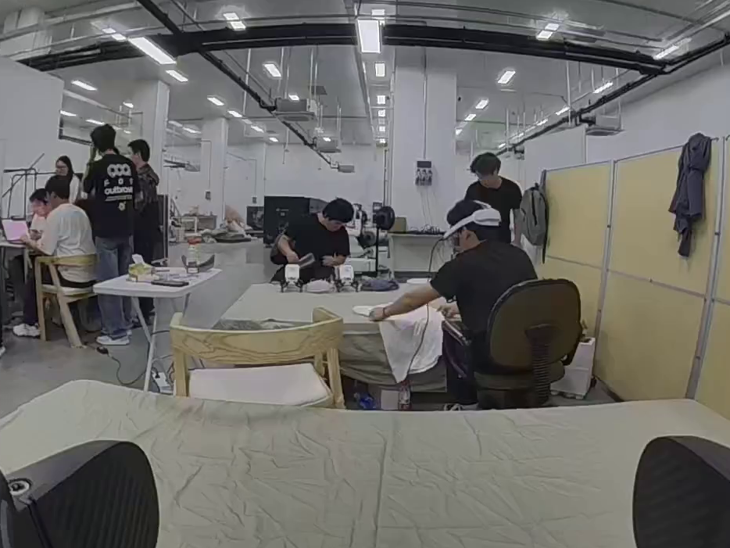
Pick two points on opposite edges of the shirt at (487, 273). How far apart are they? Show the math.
Real span ≈ 34.5 cm
Endpoints: (458, 305), (513, 245)
Span in the image = √((513 − 458)² + (305 − 245)²) = 81 px
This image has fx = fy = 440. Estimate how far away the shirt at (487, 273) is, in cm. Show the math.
Distance = focal length × real span / span in the image = 440 × 34.5 / 81 = 187.4 cm
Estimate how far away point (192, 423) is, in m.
1.010
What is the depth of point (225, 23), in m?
6.140
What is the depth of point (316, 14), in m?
6.238
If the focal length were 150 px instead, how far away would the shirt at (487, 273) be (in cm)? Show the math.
Distance = focal length × real span / span in the image = 150 × 34.5 / 81 = 63.9 cm
